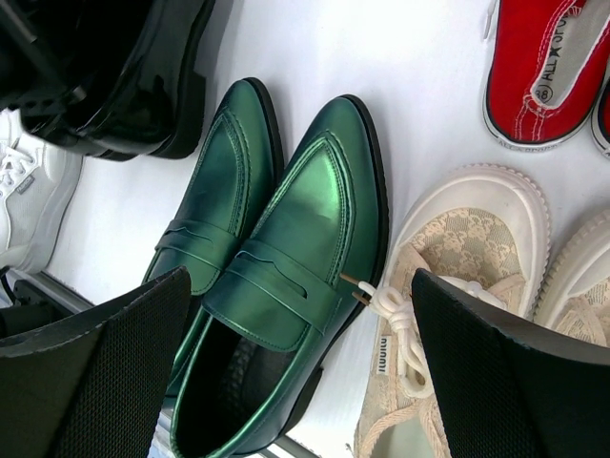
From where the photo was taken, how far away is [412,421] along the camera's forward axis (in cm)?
21.8

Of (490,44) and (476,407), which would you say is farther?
(490,44)

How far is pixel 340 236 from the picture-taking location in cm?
26.9

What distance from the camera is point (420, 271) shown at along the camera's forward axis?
13.8 centimetres

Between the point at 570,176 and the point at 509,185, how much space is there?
5.9cm

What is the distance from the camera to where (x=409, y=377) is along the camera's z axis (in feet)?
0.689

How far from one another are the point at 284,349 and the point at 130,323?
6.84 inches

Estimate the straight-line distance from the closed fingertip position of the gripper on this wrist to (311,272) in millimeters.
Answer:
114

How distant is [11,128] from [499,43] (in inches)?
23.71

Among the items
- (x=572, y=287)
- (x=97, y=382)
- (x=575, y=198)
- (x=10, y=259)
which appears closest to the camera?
(x=97, y=382)

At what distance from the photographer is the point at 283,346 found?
0.256 m

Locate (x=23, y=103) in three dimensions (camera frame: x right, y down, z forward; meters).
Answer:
(-0.209, -0.092, 0.273)

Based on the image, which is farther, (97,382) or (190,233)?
(190,233)

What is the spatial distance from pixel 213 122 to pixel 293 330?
0.192 metres

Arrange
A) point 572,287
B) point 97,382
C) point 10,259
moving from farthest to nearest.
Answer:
1. point 10,259
2. point 572,287
3. point 97,382

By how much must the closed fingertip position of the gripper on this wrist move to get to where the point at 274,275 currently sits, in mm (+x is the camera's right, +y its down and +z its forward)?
(-20, 14, 111)

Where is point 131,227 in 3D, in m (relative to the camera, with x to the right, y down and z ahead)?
(-0.214, -0.001, 0.454)

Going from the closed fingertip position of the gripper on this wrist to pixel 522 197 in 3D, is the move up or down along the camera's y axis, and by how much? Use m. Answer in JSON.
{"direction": "up", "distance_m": 0.036}

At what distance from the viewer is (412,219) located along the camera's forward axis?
0.814 ft

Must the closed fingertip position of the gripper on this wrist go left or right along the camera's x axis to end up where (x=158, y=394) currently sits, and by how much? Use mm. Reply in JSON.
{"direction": "left", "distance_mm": 43}

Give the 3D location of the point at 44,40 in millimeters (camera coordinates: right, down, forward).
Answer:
(-187, -134, 264)

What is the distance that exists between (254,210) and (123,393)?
0.226 meters

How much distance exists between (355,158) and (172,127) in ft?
0.629

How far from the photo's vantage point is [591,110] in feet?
0.727

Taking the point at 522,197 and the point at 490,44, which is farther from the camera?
the point at 490,44

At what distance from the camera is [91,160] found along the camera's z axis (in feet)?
1.632

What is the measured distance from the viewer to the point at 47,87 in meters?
0.263
